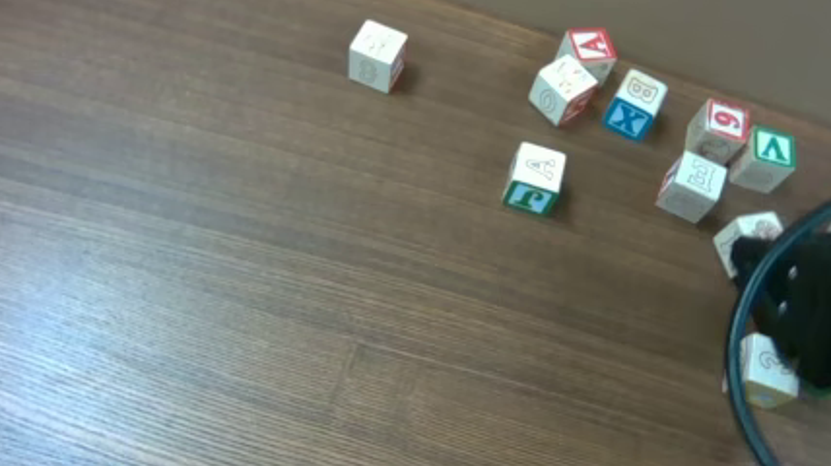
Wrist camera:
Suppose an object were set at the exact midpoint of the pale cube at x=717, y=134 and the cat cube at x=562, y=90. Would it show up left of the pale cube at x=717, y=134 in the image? yes
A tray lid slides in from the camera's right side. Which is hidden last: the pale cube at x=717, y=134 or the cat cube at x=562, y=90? the cat cube
